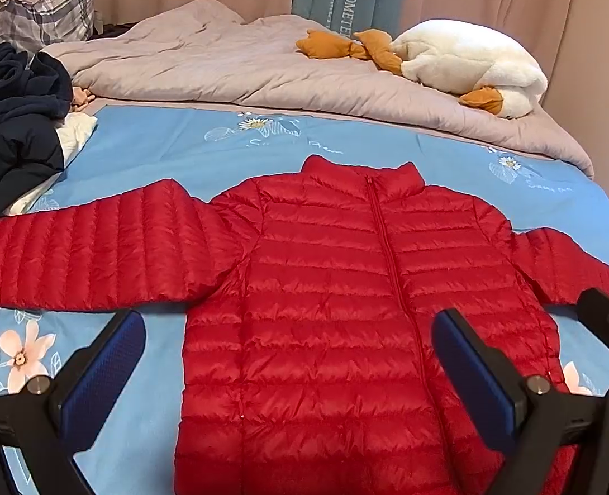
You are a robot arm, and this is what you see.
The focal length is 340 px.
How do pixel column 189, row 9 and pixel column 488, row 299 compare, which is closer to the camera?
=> pixel column 488, row 299
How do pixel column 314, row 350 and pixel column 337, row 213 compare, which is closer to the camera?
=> pixel column 314, row 350
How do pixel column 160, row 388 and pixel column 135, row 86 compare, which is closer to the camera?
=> pixel column 160, row 388
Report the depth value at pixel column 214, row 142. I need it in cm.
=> 57.7 centimeters
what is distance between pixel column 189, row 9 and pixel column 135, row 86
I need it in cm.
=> 67.3 centimeters
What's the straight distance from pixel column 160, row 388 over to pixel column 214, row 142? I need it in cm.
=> 44.1 centimeters
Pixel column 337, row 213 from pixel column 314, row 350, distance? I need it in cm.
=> 20.2 centimeters
